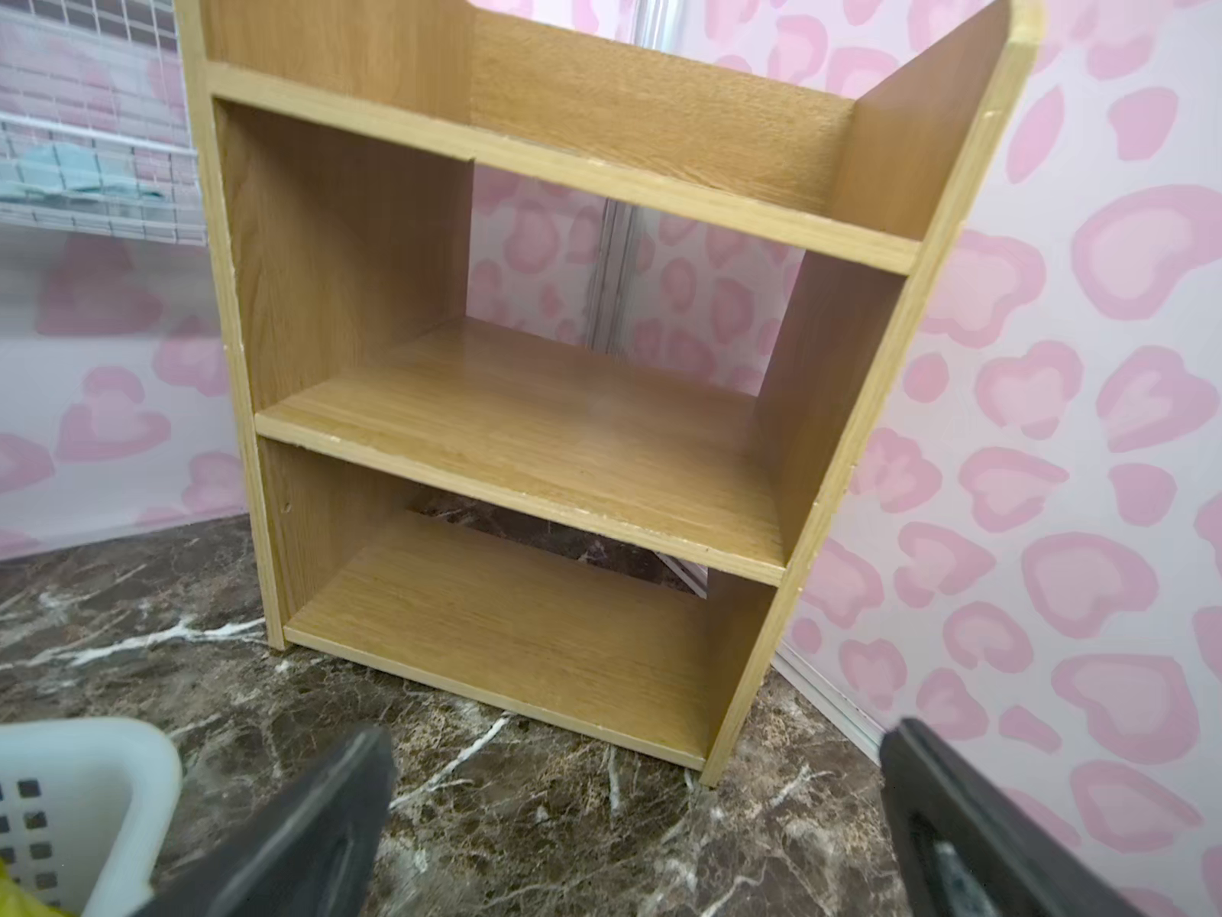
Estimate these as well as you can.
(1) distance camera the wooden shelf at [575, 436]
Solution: It's roughly 0.345 m from the lens.
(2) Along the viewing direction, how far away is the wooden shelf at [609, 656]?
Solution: I'd say 0.395 m.
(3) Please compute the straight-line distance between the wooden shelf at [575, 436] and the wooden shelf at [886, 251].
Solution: Close to 0.208 m.
